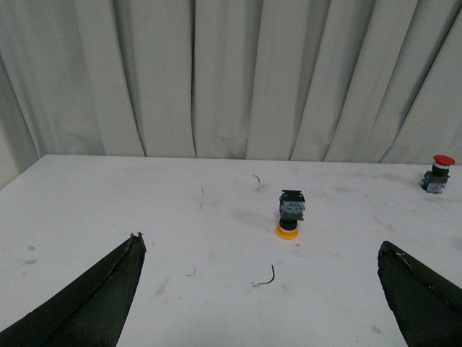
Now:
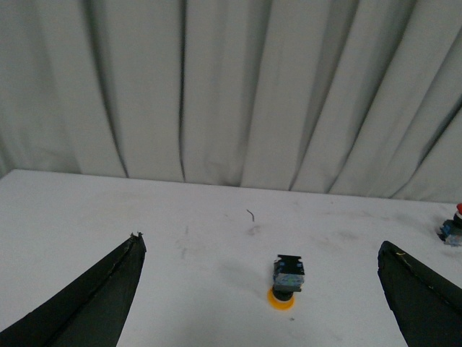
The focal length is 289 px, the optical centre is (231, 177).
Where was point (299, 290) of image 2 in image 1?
[302, 218]
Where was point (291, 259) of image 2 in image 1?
[293, 192]
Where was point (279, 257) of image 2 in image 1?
[282, 192]
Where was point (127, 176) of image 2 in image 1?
[146, 155]
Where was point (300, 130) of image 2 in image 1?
[294, 101]
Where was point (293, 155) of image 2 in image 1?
[290, 124]
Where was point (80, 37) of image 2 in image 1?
[109, 29]
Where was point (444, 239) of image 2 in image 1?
[426, 188]
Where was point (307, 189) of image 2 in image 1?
[304, 157]
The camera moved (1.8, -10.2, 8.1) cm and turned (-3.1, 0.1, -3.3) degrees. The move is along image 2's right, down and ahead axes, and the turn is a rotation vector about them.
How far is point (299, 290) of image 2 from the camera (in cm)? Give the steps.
Match in image 1: (302, 218)
Lens distortion: small
With the camera's turn undone = (302, 218) rotated by (3.1, -0.1, 3.3) degrees = (299, 206)
Shift in y = 206 - 290 = -84 px
Pixels from centre = 206 - 177 = 29 px
Depth = (focal length * move down - pixels from centre * move ahead) / shift = (289 * (-10.2) - 29 * 8.1) / (-84) = (-2947.8 - 234.9) / (-84) = -3182.7 / (-84) = 37.9 cm
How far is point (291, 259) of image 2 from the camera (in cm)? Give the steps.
Match in image 1: (293, 192)
Lens distortion: small
With the camera's turn undone = (293, 192) rotated by (3.1, -0.1, 3.3) degrees = (292, 180)
Shift in y = 180 - 259 = -79 px
Pixels from centre = 180 - 177 = 3 px
Depth = (focal length * move down - pixels from centre * move ahead) / shift = (289 * (-10.2) - 3 * 8.1) / (-79) = (-2947.8 - 24.3) / (-79) = -2972.1 / (-79) = 37.6 cm
